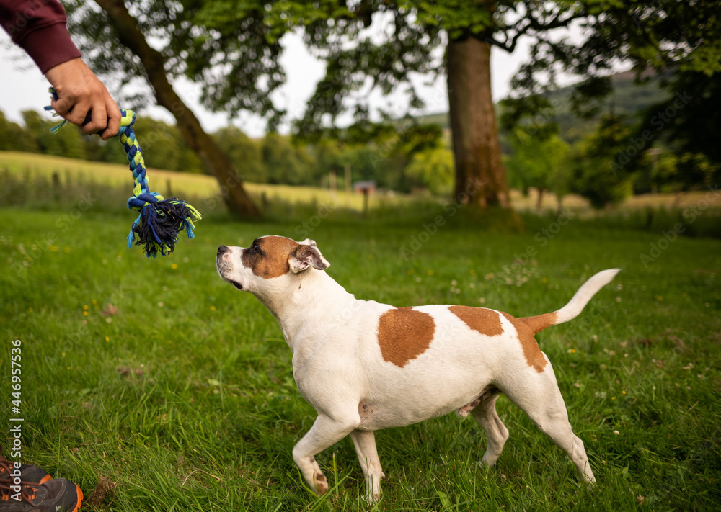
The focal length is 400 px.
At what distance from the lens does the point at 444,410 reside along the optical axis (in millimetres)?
2215

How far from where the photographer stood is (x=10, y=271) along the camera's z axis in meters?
5.05

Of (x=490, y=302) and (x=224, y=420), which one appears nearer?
(x=224, y=420)

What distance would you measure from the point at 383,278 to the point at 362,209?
12107 mm

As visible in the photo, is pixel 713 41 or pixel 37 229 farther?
pixel 37 229

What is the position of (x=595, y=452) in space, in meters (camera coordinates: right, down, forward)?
(1.55, 1.30, 2.62)

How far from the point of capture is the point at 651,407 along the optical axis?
2.93m

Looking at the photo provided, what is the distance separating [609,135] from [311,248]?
1703cm

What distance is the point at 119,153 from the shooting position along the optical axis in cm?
4416

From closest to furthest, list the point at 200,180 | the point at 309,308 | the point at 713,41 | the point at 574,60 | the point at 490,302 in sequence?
1. the point at 309,308
2. the point at 490,302
3. the point at 713,41
4. the point at 574,60
5. the point at 200,180

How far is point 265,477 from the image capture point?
2408 mm

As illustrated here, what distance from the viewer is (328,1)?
8.16 m

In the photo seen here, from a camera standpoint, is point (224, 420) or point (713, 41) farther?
point (713, 41)

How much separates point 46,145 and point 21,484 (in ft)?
154

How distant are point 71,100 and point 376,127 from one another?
14.0 m

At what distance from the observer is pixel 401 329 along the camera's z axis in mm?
2209

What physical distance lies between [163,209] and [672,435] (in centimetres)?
355

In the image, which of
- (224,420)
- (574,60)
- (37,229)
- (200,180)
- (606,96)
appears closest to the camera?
(224,420)

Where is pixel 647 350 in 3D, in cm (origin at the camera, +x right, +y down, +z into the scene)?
(276, 91, 382)

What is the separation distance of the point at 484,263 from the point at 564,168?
4619 cm

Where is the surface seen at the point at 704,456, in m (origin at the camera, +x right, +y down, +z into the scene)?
(2.13, 1.24, 2.46)

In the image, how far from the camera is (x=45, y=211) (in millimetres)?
13523

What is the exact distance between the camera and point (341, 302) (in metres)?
2.34
